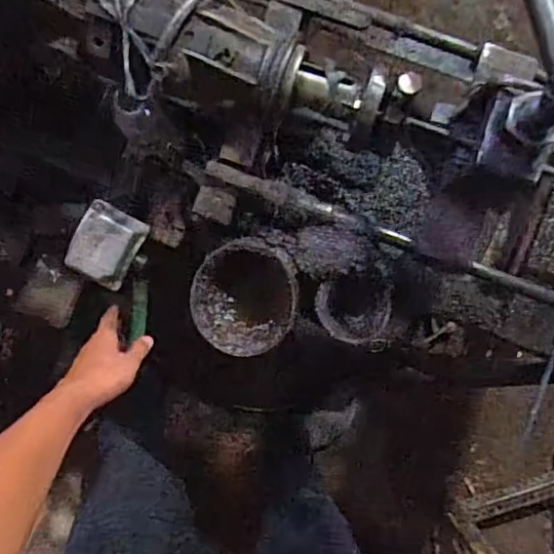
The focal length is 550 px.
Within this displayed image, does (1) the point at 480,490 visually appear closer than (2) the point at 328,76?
No

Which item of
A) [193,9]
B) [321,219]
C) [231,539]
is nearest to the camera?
[193,9]

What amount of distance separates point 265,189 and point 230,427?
0.845m

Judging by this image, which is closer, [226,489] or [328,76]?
[328,76]

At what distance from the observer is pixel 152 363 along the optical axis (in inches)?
50.57

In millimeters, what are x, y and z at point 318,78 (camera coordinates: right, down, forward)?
(39, -185, 509)

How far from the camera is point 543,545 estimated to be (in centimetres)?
127.6

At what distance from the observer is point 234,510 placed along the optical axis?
1.246 m

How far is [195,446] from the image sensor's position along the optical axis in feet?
4.194

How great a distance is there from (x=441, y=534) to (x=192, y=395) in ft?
2.221

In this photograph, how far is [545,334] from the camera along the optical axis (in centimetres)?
61.6

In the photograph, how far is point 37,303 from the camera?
1.092 m

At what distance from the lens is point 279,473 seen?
4.067 ft

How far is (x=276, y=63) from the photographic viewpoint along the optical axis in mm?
493

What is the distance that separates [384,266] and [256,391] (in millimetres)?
748

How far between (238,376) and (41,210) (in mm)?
559

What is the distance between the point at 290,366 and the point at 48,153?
26.33 inches

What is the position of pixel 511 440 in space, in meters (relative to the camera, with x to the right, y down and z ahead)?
(0.533, 0.371, 1.244)

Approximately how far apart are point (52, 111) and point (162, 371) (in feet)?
2.019

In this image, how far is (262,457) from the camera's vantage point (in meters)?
1.256

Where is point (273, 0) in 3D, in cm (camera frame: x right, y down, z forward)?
(-0.4, -28.4, 56.3)

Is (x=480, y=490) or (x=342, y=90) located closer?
(x=342, y=90)

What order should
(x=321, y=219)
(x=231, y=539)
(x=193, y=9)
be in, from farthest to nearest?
(x=231, y=539)
(x=321, y=219)
(x=193, y=9)
